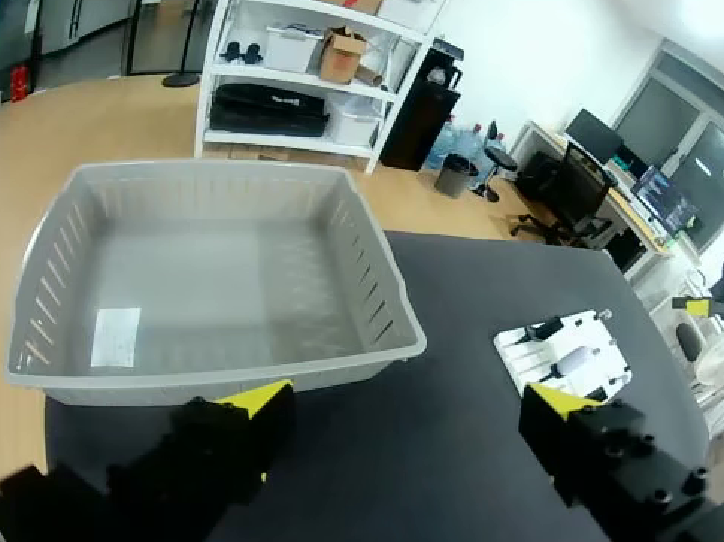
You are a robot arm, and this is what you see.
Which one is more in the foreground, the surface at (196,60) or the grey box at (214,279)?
The grey box at (214,279).

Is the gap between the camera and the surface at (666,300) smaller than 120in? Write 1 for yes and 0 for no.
1

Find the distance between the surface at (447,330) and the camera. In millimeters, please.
345mm.

